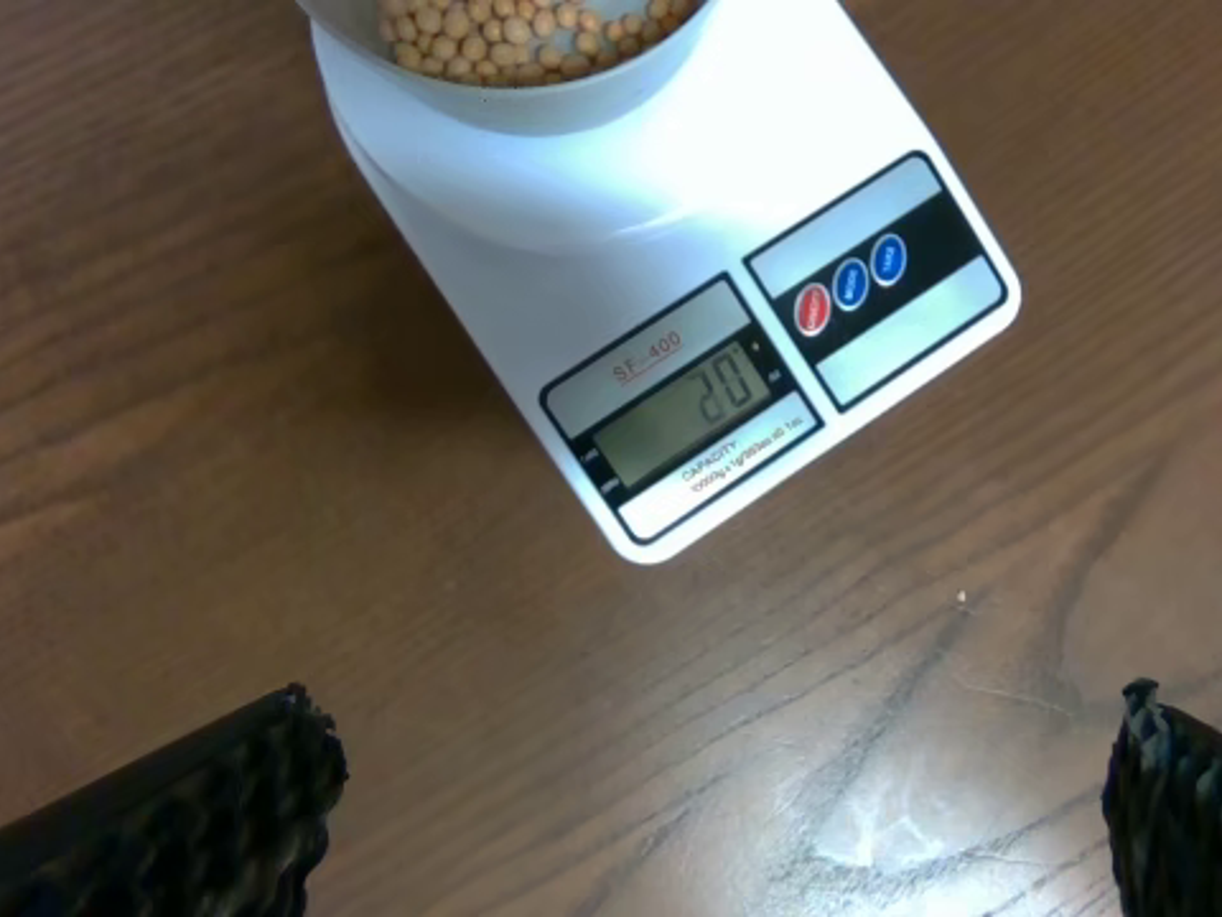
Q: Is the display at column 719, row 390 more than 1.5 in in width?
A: No
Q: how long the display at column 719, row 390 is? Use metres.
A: 0.051 m
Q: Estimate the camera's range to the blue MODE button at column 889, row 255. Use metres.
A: 0.255 m
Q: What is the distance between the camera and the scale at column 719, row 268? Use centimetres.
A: 24.8 cm
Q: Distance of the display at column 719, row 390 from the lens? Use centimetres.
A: 24.8 cm
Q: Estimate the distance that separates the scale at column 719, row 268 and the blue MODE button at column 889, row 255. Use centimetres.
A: 5.3 cm
